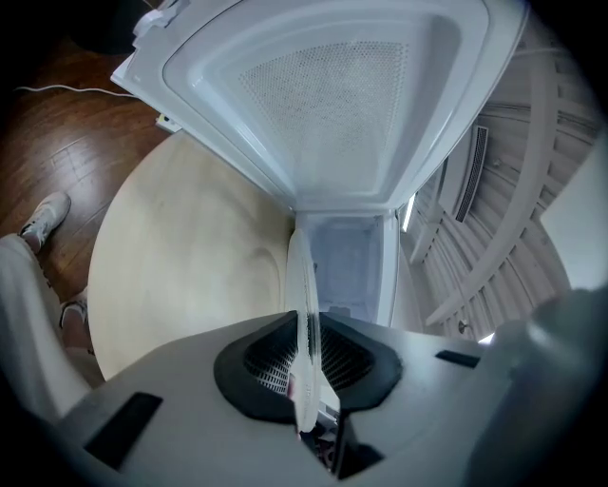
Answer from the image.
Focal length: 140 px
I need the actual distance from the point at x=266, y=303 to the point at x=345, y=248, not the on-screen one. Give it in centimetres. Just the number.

38.6

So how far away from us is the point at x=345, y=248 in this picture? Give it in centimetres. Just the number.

54.9

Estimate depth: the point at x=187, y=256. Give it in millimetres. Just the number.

117

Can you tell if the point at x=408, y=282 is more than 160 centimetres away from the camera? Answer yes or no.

Yes

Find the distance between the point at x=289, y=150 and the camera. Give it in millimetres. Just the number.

145

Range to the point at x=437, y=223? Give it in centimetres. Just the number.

243.4

